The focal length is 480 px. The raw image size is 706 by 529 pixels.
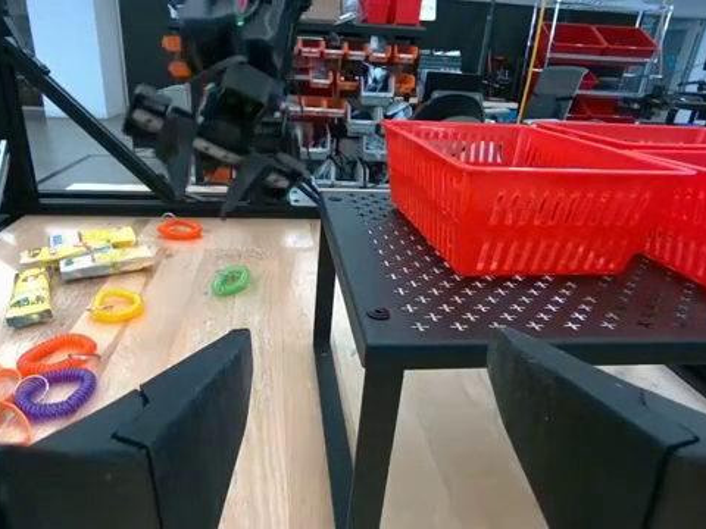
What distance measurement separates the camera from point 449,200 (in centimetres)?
22.7

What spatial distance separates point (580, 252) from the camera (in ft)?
0.780

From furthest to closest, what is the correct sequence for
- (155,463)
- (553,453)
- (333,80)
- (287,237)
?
(333,80) > (287,237) > (553,453) > (155,463)

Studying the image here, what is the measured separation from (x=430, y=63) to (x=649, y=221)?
445.8 centimetres

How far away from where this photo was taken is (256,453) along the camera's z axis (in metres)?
0.298

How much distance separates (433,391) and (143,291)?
31.0 centimetres

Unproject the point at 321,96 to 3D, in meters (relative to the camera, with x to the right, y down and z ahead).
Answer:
(-0.158, -0.818, 2.314)

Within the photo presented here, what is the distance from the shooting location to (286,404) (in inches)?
13.51

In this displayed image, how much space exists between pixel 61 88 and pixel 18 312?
377 millimetres

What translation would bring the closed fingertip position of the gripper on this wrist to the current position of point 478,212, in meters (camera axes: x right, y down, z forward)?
(0.052, -0.042, 0.106)

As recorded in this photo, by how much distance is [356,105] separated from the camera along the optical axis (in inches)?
90.56

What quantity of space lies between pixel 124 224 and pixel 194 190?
6.08 inches

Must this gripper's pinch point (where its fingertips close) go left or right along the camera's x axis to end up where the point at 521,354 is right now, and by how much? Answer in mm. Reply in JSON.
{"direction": "right", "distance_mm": 29}

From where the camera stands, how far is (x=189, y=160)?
0.441 metres

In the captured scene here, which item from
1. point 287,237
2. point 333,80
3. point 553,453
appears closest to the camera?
point 553,453

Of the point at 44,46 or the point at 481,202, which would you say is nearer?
the point at 481,202

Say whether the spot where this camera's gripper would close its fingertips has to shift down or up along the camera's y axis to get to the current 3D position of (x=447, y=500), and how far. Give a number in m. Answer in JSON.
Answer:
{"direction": "down", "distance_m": 0.118}

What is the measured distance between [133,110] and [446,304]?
0.378 meters

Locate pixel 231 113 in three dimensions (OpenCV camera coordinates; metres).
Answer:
(-0.121, -0.150, 0.467)

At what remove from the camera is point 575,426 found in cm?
7.7

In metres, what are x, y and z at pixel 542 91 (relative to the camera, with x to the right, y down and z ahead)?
(1.323, -1.217, 3.441)

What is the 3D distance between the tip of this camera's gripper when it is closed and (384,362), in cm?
7.2

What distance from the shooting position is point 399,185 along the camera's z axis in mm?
318

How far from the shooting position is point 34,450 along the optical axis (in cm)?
3.8

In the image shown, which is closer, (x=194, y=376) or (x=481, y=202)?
(x=194, y=376)

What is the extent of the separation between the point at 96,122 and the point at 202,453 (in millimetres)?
698

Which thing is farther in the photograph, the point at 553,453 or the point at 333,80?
the point at 333,80
